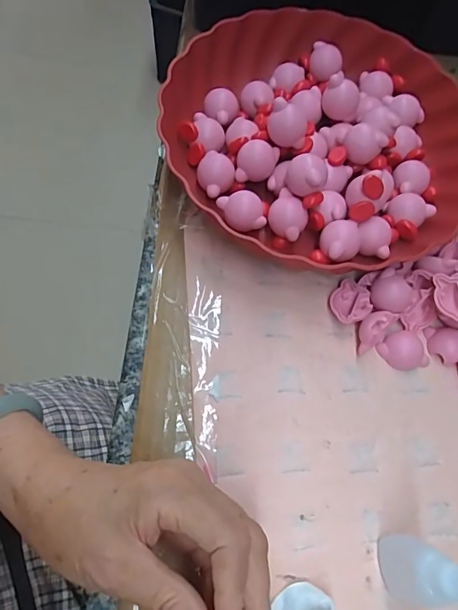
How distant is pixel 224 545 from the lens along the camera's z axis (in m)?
0.187

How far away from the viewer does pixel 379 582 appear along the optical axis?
25.2cm

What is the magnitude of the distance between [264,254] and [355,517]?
0.638ft

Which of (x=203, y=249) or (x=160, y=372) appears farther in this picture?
(x=203, y=249)

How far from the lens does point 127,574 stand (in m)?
0.191

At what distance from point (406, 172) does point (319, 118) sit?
0.086 m

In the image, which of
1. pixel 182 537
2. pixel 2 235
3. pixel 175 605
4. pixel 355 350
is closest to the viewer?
pixel 175 605

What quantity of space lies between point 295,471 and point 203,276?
15.1 centimetres

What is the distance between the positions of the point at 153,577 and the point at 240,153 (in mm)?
283

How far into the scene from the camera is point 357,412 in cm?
29.5

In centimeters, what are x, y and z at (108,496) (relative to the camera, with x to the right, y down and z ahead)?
(-5.7, 9.1, 20.3)

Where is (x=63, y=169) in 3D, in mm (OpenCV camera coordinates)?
(-623, -510, 1672)

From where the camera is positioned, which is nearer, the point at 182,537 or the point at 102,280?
the point at 182,537

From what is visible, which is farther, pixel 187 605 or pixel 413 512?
pixel 413 512

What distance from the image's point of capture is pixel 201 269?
0.327 meters

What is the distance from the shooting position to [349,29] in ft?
1.312

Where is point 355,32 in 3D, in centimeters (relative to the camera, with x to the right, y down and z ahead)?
(11.3, -24.1, 40.0)

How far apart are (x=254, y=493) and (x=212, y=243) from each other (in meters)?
0.181

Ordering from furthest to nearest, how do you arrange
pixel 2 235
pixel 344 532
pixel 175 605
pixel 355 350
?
pixel 2 235 > pixel 355 350 > pixel 344 532 > pixel 175 605

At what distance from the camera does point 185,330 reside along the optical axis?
0.307 m

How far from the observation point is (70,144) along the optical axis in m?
1.638

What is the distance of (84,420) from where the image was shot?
0.374m

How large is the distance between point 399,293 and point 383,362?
51 mm
